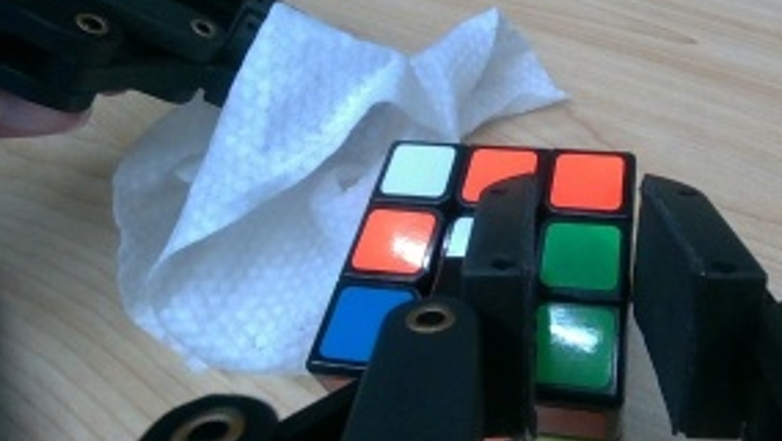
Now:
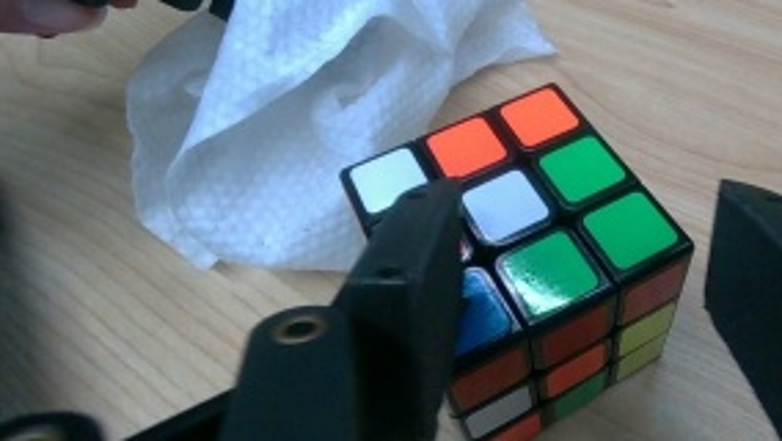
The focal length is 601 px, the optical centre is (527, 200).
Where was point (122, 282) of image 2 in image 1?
[112, 380]
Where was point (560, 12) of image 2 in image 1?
[575, 53]
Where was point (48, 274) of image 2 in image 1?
[31, 372]
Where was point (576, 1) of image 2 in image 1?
[592, 40]
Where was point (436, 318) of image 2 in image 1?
on the gripper
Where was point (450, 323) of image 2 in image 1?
on the gripper
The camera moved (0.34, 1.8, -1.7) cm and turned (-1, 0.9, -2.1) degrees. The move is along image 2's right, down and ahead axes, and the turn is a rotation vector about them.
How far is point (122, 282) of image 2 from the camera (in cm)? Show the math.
In image 1: (112, 380)
Lens distortion: small
Corrected for the turn = (112, 380) rotated by (1, -0.9, 2.1) degrees = (94, 355)
Shift in y = 355 − 282 = 73 px
Pixels from centre = 355 − 200 = 155 px
Depth = (focal length × move down − pixels from centre × move ahead) ÷ shift = (601 × 1.8 − 155 × (-1.7)) ÷ 73 = (1081.8 − (-263.5)) ÷ 73 = 1345.3 ÷ 73 = 18.4 cm
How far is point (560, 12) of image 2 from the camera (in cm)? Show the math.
In image 1: (575, 53)
Lens distortion: small
Corrected for the turn = (575, 53) rotated by (1, -0.9, 2.1) degrees = (571, 44)
Shift in y = 44 − 12 = 32 px
Pixels from centre = 44 − 200 = -156 px
Depth = (focal length × move down − pixels from centre × move ahead) ÷ shift = (601 × 1.8 − (-156) × (-1.7)) ÷ 32 = (1081.8 − 265.2) ÷ 32 = 816.6 ÷ 32 = 25.5 cm
